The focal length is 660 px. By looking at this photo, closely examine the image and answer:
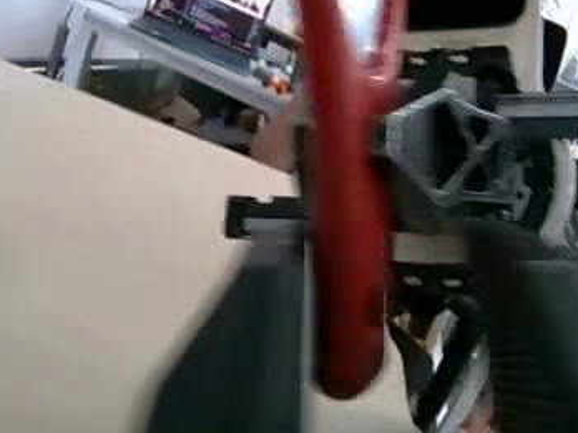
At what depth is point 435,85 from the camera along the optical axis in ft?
0.471

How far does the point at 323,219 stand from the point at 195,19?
1.799 meters

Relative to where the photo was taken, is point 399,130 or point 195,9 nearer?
point 399,130

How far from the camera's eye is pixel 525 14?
6.26 inches

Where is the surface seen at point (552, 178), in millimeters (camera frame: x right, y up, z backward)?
(75, 11, -182)

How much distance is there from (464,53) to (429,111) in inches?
1.57

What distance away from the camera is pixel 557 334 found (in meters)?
0.067

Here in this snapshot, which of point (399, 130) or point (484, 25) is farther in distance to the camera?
point (484, 25)

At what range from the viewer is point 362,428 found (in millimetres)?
341

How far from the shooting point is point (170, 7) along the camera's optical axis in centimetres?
178.3

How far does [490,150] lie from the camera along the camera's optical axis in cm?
14.0

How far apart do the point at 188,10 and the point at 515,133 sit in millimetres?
1757

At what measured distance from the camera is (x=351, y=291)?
90 millimetres

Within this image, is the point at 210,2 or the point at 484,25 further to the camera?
the point at 210,2

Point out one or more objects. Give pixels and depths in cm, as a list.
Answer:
- red bottle opener (341, 128): 8.7 cm

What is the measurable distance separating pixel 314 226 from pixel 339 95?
1.8 cm

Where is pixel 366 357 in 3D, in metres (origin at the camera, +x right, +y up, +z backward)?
(0.011, -0.020, -0.093)

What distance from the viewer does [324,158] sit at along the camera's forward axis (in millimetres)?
88
